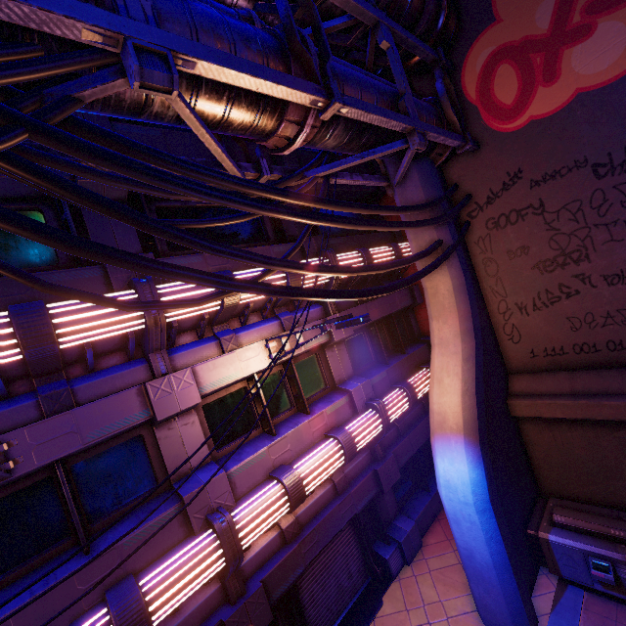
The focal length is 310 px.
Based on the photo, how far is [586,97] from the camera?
6.75 metres

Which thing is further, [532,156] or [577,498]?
[577,498]

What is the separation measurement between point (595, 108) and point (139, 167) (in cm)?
904

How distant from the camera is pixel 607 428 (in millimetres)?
7500

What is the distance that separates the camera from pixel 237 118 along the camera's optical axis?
4.35 metres

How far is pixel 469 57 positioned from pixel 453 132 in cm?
263

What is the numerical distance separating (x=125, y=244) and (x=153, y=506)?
522 cm

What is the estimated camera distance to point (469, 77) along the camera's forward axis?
816cm

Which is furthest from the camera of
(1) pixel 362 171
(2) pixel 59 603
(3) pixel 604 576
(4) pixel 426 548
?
(1) pixel 362 171

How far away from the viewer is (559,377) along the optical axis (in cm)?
820

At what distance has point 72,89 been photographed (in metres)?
2.82

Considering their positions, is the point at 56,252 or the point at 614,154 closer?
the point at 56,252

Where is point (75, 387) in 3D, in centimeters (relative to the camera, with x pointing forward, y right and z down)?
(549, -416, 131)

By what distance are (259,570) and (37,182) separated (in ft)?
26.2

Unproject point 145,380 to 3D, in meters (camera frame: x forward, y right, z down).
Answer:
(6.20, -3.32, 1.33)

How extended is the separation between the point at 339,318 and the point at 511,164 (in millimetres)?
6341

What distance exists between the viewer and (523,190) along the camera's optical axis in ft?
26.0

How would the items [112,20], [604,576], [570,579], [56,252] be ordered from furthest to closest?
[570,579] > [604,576] > [56,252] > [112,20]

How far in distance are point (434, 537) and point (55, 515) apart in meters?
10.1

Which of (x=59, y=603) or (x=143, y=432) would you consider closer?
(x=59, y=603)

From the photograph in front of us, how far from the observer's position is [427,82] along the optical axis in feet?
29.1

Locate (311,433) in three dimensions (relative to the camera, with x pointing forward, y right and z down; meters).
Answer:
(8.11, -0.04, 3.13)

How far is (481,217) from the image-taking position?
8.73 m
